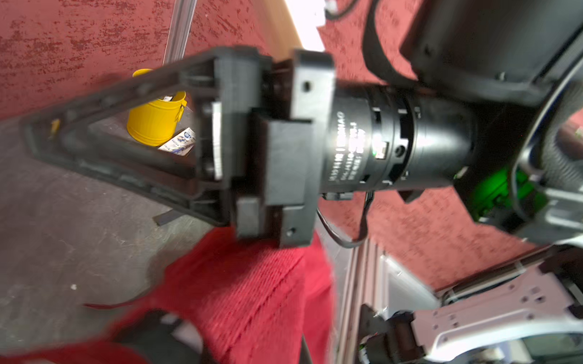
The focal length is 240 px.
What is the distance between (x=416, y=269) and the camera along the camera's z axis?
75.0 centimetres

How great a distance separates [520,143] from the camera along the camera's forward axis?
0.119 m

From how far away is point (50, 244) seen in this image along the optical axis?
1.056ft

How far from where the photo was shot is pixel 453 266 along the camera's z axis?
70.5 cm

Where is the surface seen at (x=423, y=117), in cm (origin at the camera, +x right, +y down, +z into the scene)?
(6.0, -2.8, 11.5)

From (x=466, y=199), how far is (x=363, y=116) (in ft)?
0.269

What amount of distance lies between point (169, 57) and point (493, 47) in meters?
0.737

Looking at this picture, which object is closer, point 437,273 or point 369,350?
point 369,350

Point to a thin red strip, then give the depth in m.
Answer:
[105, 305], 0.316 m

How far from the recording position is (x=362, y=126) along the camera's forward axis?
0.352ft

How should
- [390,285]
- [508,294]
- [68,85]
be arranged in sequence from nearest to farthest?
[508,294], [68,85], [390,285]

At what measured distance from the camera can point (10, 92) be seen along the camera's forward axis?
368mm

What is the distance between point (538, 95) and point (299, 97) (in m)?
0.112

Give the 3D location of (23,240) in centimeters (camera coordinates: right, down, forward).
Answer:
(-36.6, 7.5, 30.8)

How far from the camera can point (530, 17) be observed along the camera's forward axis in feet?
0.295

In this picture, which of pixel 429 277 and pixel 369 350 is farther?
pixel 429 277

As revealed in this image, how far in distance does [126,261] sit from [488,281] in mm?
847

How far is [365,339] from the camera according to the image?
1.586ft
